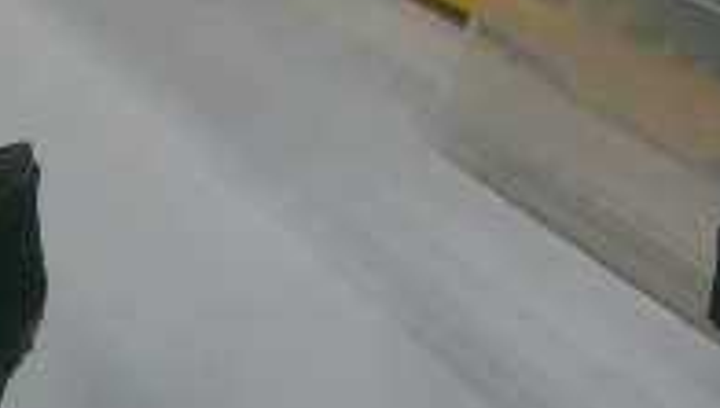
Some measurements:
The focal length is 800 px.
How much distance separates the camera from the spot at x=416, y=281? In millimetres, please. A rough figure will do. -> 217
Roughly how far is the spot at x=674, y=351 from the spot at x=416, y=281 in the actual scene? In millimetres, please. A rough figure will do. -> 68
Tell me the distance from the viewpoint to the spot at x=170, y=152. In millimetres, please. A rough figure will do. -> 237
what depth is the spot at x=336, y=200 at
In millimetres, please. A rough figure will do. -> 235
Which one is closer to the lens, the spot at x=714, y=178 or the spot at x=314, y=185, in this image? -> spot at x=714, y=178
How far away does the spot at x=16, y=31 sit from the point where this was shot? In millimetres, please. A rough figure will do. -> 269
